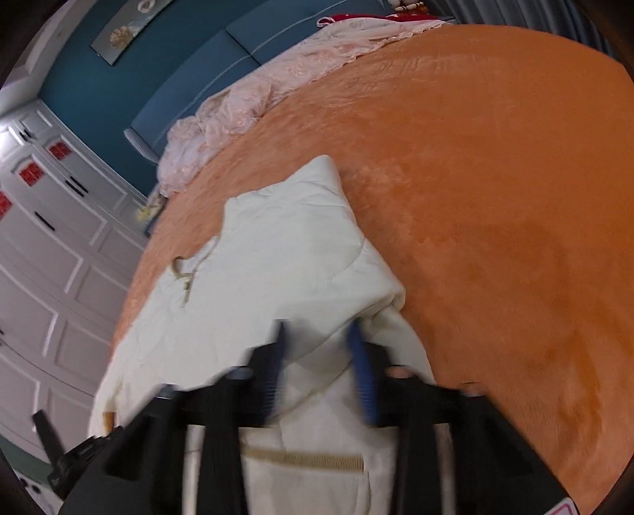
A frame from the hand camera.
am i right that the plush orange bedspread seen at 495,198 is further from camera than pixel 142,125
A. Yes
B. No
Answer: B
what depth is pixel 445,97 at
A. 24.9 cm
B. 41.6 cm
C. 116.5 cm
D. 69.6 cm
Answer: A
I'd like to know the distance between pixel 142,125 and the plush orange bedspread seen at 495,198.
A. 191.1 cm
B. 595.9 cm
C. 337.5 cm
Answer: A
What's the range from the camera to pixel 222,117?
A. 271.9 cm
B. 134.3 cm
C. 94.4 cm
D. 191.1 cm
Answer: C
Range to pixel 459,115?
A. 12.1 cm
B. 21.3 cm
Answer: B
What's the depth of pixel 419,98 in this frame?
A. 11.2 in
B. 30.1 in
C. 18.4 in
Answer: A
